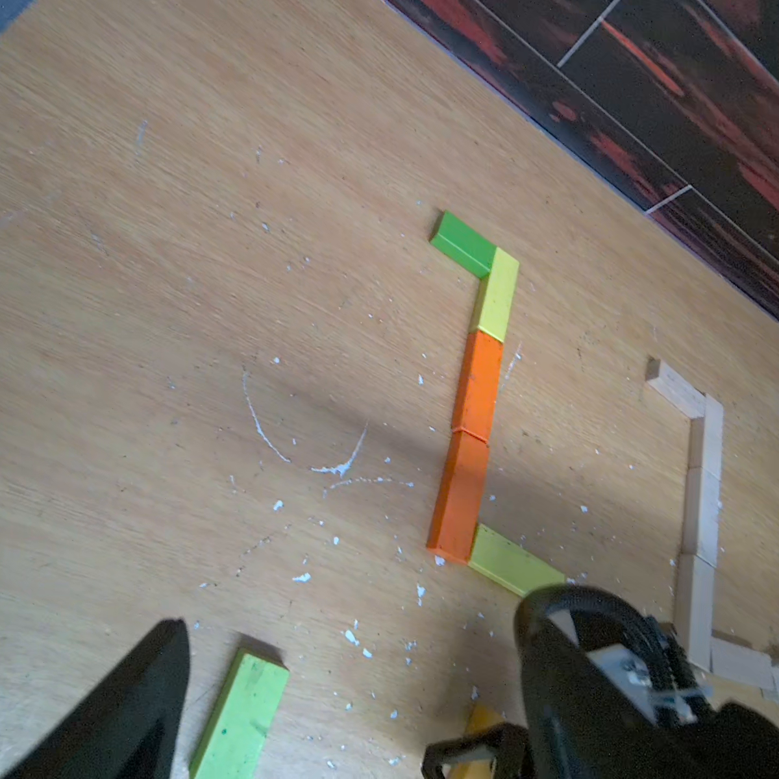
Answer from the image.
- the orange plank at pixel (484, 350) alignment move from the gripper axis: right 12 cm, down 5 cm
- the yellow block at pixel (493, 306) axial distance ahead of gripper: 32 cm
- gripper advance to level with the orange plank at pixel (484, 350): 29 cm
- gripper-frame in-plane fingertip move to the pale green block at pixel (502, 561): right 12 cm, down 17 cm
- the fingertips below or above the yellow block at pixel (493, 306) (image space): below
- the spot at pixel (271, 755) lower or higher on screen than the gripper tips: lower
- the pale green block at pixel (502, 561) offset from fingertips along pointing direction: 18 cm
